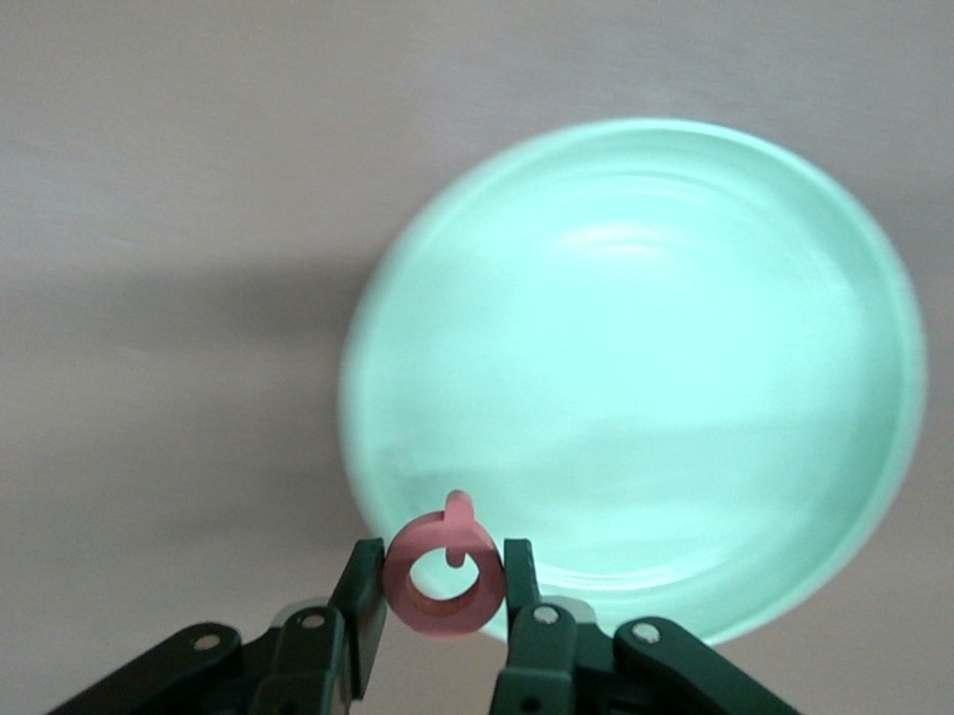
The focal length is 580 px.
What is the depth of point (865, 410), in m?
0.214
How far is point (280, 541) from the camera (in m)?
0.238
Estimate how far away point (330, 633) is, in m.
0.111
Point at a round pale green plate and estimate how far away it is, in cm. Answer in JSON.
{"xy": [641, 373], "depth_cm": 21.9}
